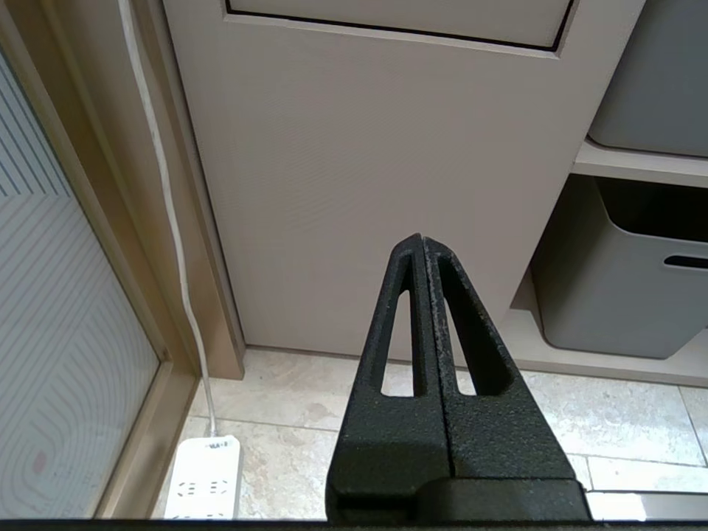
<question>Is the distance from the camera to pixel 695,369 greater than the distance to pixel 695,309?</question>
<answer>Yes.</answer>
<question>Say which is nearer to the lens: pixel 227,120 or pixel 211,200. Use a full sentence.</question>
<answer>Of the two, pixel 227,120 and pixel 211,200, the one nearest the camera is pixel 227,120.</answer>
<question>Which is nearer in depth, pixel 535,192 or the white power strip near 207,480? Use a full sentence.</question>
<answer>Between pixel 535,192 and the white power strip near 207,480, the one that comes first in depth is pixel 535,192.</answer>
<question>Is it the tiled floor near 646,434 or pixel 356,106 that's farther from the camera? Use a full sentence.</question>
<answer>Between the tiled floor near 646,434 and pixel 356,106, the greater distance from the camera belongs to the tiled floor near 646,434.</answer>
<question>Where along the depth axis is pixel 159,399, counting from the camera? Tell me briefly.</question>
<answer>The z-distance from the camera to pixel 159,399 is 0.725 m.</answer>
<question>Find the real distance, not the image one, between the tiled floor near 646,434 and the white power strip near 207,480. Use a full sentence.</question>
<answer>The Euclidean distance from the tiled floor near 646,434 to the white power strip near 207,480 measures 0.707 m.</answer>
